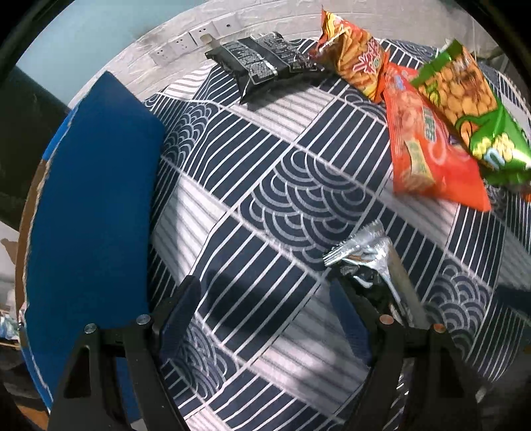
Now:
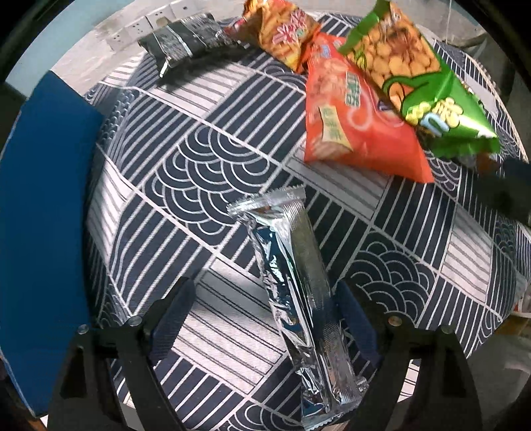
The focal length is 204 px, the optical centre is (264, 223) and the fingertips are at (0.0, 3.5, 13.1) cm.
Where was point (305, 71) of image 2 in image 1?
[381, 101]
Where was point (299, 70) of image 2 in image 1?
[377, 100]
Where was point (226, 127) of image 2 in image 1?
[320, 153]
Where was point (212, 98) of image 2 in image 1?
[300, 121]
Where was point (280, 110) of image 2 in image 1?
[367, 140]
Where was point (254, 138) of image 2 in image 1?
[348, 166]
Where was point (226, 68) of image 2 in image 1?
[307, 91]
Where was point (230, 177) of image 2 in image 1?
[331, 205]
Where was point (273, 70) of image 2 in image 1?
[352, 98]
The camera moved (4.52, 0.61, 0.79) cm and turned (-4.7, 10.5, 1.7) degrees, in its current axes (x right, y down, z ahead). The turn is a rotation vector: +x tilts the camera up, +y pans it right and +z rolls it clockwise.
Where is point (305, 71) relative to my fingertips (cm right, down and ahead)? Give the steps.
In image 1: (381, 101)
Lens distortion: too large to triangulate
Depth: about 14.8 cm
Right of the camera: about 3.9 cm
Down from the camera: about -14.2 cm
Offset = (right, down, depth) - fingertips = (3.9, -14.2, 14.8) - (0.0, 3.5, 13.1) = (3.9, -17.7, 1.7) cm
Is that point where the fingertips would close? no
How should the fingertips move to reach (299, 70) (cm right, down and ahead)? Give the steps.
In image 1: (377, 100)
Lens distortion: too large to triangulate
Depth: about 14.6 cm
Right of the camera: about 3.3 cm
Down from the camera: about -14.0 cm
Offset = (right, down, depth) - fingertips = (3.3, -14.0, 14.6) - (0.0, 3.5, 13.1) = (3.3, -17.5, 1.5) cm
Is that point where the fingertips would close? no
